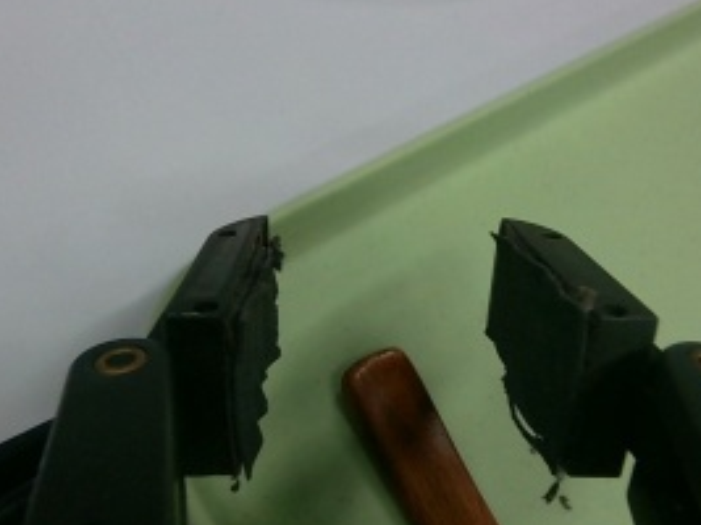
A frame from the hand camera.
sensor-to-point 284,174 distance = 14.7 cm
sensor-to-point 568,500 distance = 10.6 cm
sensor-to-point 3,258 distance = 12.5 cm
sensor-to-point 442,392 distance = 12.0 cm
